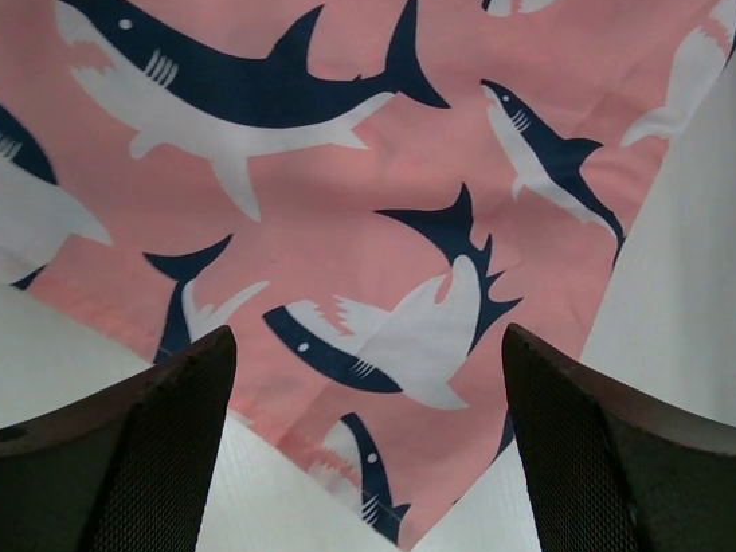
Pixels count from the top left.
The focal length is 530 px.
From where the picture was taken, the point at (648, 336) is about 0.36 m away.
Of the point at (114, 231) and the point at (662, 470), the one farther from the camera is the point at (114, 231).
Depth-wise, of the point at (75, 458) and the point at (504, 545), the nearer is the point at (75, 458).
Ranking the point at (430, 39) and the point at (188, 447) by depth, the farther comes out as the point at (430, 39).
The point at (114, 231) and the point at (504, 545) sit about 0.30 m from each other.
